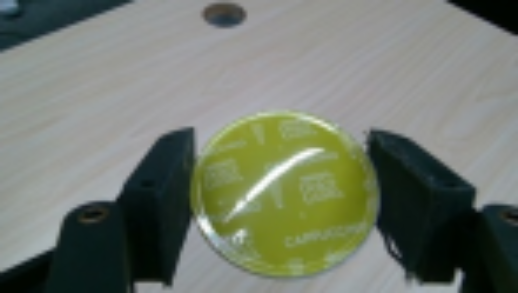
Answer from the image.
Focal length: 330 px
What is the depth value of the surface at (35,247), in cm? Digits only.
21.7
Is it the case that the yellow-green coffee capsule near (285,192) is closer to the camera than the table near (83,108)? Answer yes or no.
yes
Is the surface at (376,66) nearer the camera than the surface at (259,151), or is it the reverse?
surface at (259,151)
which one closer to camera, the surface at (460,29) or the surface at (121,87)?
surface at (121,87)
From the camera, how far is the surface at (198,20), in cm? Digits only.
37.1
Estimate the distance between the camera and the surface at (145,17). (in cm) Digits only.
36.8
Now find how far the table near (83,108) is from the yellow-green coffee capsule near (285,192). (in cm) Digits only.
26.0
